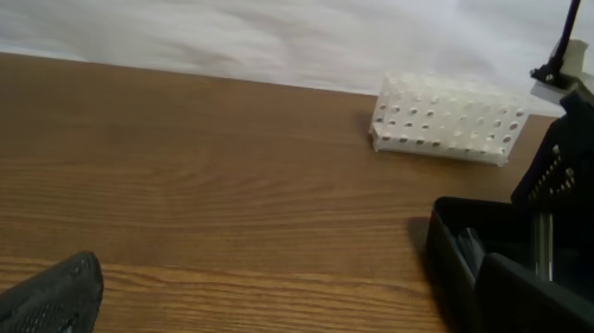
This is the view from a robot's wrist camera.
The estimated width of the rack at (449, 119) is 100mm.
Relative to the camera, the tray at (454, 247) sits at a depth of 306mm.
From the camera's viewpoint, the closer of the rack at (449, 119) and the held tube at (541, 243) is the held tube.
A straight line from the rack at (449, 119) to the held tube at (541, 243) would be 196mm long.
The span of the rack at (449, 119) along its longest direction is 185mm.
